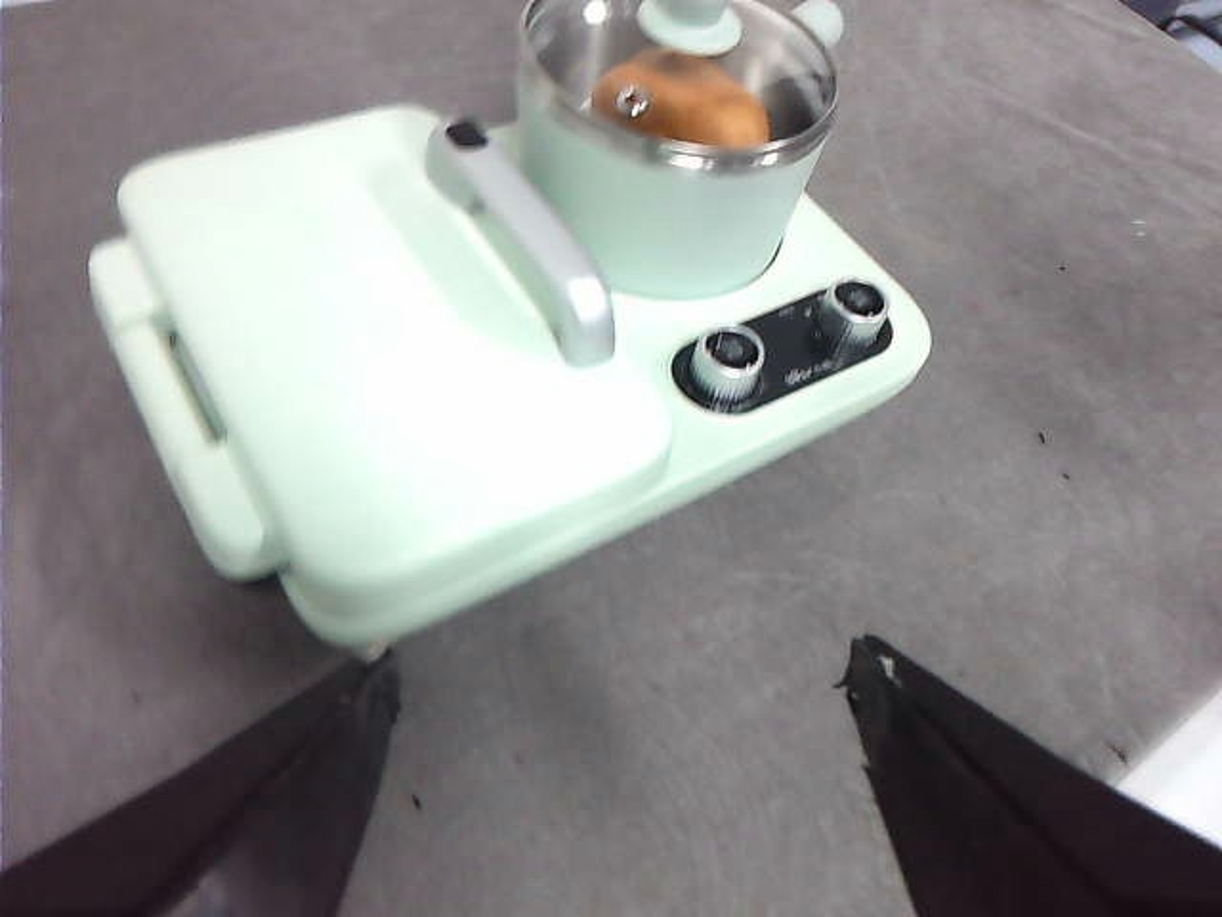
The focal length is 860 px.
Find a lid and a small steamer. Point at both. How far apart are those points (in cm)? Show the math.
Lid: pixel (682, 46), depth ~ 41.7 cm
Small steamer: pixel (659, 201), depth ~ 39.5 cm
Offset in the image plane ~ 8.1 cm
Depth offset = 41.7 - 39.5 = 2.2 cm
Distance = sqrt(offset in the image plane**2 + depth offset**2) = sqrt(8.1**2 + 2.2**2) = 8.4 cm
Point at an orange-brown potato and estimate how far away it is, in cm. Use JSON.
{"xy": [682, 106], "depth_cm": 41.7}
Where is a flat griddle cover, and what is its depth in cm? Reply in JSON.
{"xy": [384, 344], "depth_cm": 36.5}
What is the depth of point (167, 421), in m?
0.35
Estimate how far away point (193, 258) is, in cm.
37.5
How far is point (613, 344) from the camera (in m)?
0.37
